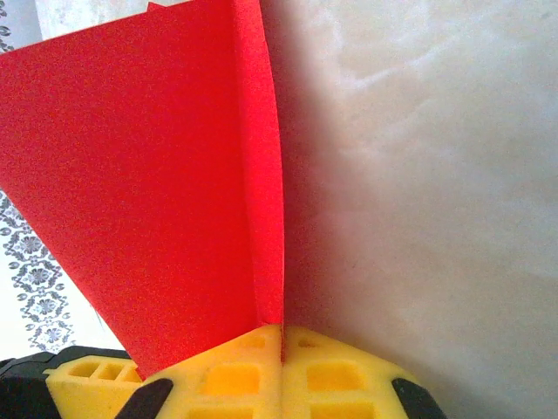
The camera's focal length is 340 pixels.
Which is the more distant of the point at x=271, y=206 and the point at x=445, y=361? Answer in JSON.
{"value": "point at x=271, y=206"}
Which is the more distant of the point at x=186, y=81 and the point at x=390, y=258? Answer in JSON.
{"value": "point at x=186, y=81"}
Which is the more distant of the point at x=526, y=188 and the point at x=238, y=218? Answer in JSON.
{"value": "point at x=238, y=218"}
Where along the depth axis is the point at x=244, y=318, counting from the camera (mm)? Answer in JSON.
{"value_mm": 110}
